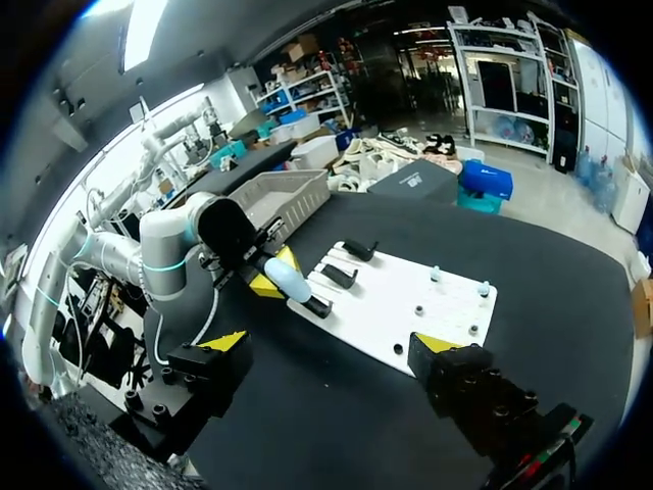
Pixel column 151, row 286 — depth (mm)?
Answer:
312 mm
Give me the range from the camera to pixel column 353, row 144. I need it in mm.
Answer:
1095 mm
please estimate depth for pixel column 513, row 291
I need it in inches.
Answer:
9.0 in
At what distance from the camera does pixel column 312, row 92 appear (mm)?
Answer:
3105 mm
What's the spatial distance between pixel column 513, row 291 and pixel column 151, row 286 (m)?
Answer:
0.628 m
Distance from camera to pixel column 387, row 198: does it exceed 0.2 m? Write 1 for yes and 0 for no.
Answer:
1
